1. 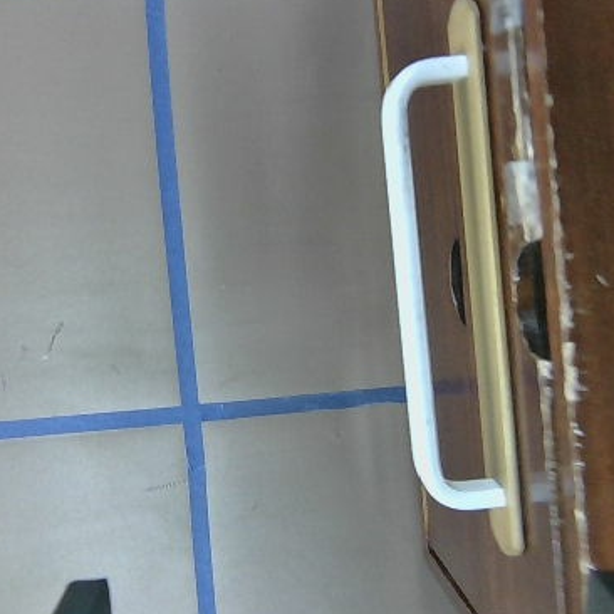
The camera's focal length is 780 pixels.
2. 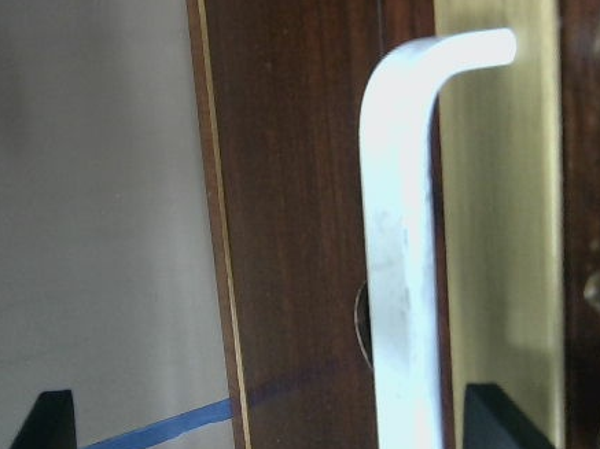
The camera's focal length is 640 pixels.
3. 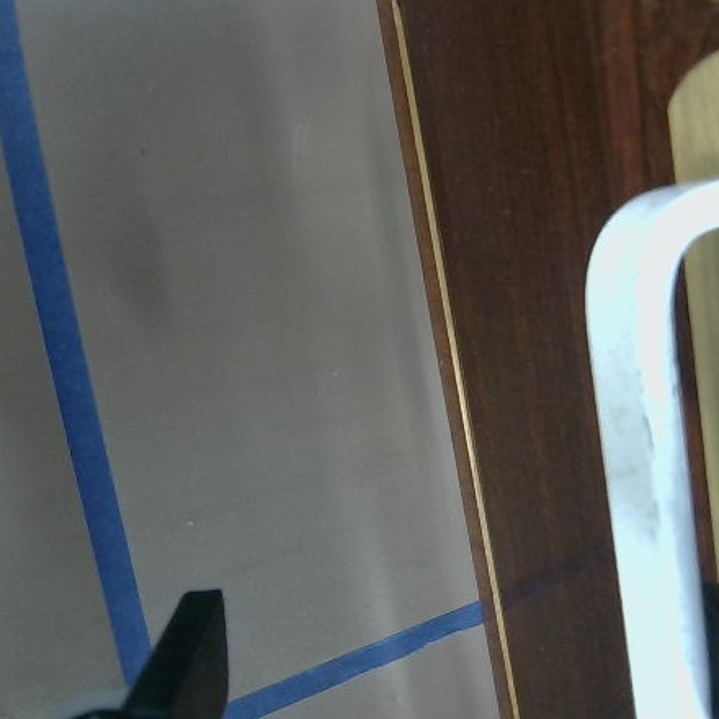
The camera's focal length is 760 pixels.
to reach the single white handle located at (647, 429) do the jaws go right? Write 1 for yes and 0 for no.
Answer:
1
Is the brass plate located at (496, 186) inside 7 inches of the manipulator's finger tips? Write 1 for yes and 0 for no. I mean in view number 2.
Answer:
1
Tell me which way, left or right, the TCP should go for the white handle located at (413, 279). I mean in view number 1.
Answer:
Right!
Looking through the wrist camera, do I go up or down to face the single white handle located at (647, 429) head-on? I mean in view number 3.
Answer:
It's up.
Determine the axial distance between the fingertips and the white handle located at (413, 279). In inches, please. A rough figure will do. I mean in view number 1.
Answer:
The white handle located at (413, 279) is 5 inches ahead.
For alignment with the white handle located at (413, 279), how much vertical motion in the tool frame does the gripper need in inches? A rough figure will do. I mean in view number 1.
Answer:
2 inches up relative to the gripper axis.
